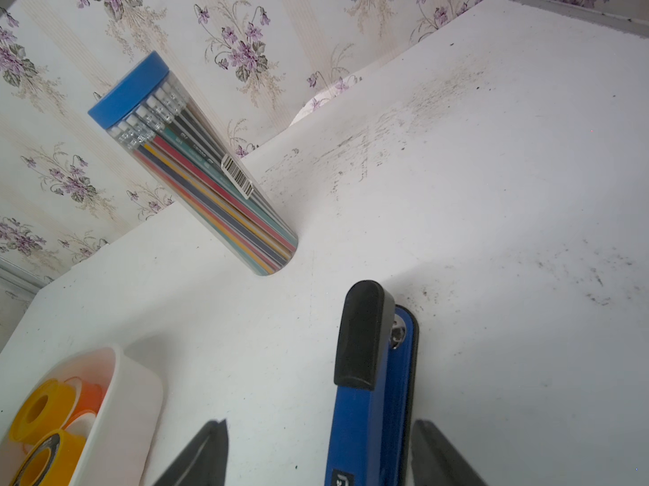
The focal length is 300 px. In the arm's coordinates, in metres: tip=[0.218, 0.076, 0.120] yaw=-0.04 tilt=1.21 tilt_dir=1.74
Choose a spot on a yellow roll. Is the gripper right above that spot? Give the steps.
Yellow roll: pixel (46, 409)
Spot straight below the gripper: (411, 482)
Error right in the image ≈ -0.320 m
Error up in the image ≈ 0.060 m
Image right, in the arm's axes = (cos(yaw), sin(yaw)) = (cos(-0.04), sin(-0.04)) = (0.999, -0.040)
Image up, in the arm's axes = (-sin(yaw), cos(yaw)) = (0.040, 0.999)
Move = error right × image right + error up × image up = -0.320 × (0.999, -0.040) + 0.060 × (0.040, 0.999) = (-0.317, 0.073) m
New position = tip + move = (0.218, 0.076) + (-0.317, 0.073) = (-0.099, 0.149) m
Length of the move = √((-0.317)² + 0.073²) = 0.325 m
Lined up (within 0.02 m)? 0.325 ≥ 0.02, so no
